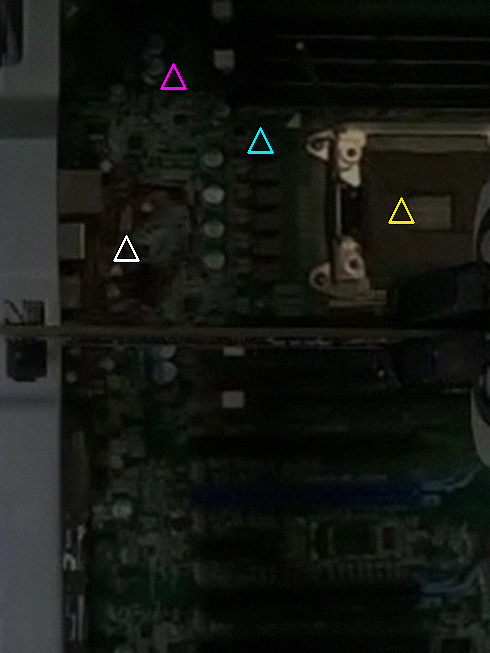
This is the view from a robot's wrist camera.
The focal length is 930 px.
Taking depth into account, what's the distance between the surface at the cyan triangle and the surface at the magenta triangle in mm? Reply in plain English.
About 45 millimeters apart.
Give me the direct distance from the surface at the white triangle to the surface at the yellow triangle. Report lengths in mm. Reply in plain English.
About 116 millimeters.
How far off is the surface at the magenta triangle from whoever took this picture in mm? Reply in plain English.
It's about 393 millimeters away.
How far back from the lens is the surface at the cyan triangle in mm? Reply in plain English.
About 392 millimeters from the camera.
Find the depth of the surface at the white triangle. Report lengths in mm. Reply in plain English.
Estimated at 381 millimeters.
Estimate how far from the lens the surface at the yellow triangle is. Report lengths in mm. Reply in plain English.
399 millimeters.
